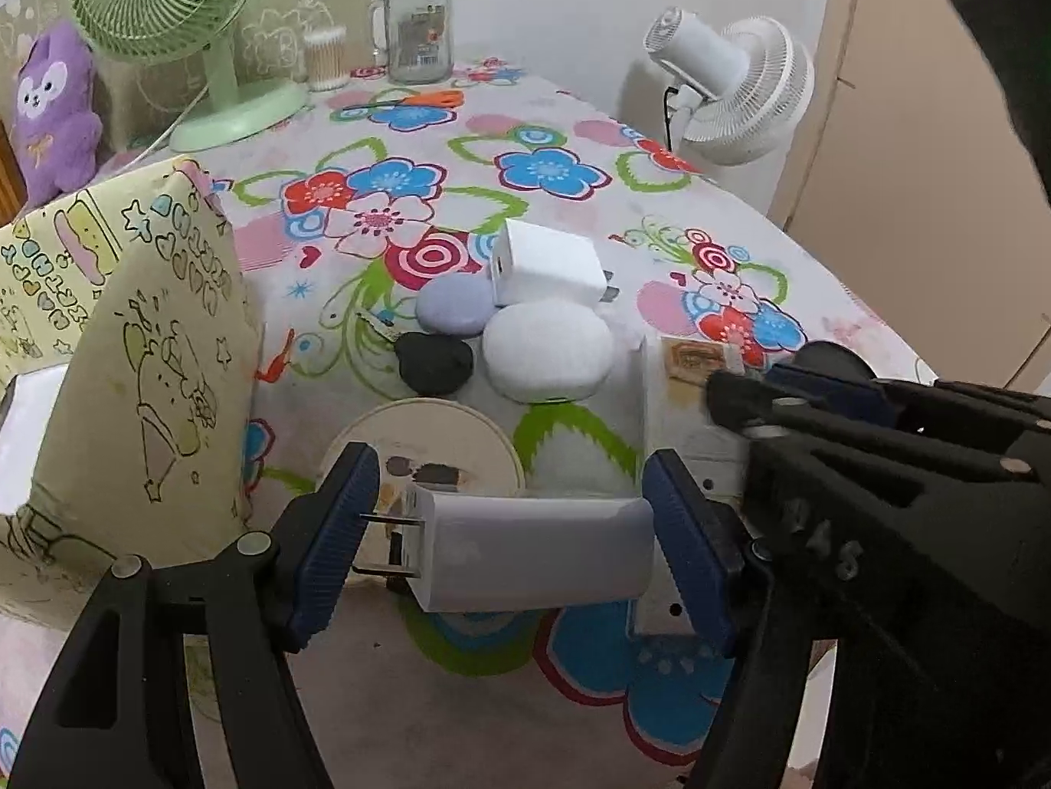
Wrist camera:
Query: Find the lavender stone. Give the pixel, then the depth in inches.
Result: (452,305), 8.3 inches
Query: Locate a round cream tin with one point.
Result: (424,445)
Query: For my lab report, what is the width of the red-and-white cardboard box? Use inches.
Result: Not in this picture
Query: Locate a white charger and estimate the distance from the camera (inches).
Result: (532,552), 3.9 inches
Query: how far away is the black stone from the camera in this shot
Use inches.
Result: 7.7 inches
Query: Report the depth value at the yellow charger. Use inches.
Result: Not found
